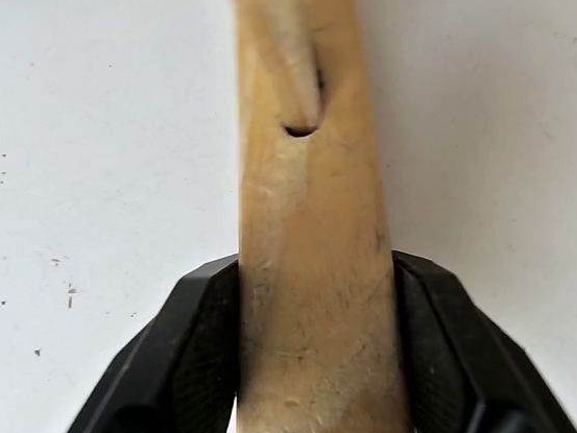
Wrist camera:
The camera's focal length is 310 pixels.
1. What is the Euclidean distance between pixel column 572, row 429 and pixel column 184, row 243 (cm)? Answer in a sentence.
In the real scene, pixel column 572, row 429 and pixel column 184, row 243 are separated by 10.8 cm, point to point.
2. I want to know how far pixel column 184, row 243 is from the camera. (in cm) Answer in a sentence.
Seen from the camera, pixel column 184, row 243 lies at a depth of 11.2 cm.
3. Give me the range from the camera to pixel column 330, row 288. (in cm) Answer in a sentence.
Pixel column 330, row 288 lies at roughly 7.1 cm from the camera.
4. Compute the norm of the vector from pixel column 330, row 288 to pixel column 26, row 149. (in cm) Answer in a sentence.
The straight-line distance between pixel column 330, row 288 and pixel column 26, row 149 is 13.2 cm.
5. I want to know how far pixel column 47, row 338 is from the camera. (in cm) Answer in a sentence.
Pixel column 47, row 338 has a depth from the camera of 10.9 cm.
